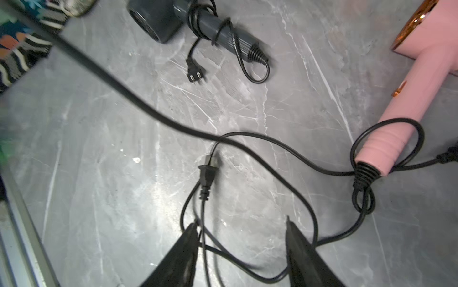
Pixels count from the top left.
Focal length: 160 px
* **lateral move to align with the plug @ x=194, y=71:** left: 0.075 m
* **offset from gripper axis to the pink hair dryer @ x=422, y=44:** right: 0.231 m, then up: 0.098 m
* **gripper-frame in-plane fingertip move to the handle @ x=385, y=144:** right: 0.169 m, then up: 0.002 m
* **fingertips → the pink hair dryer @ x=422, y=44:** 0.302 m
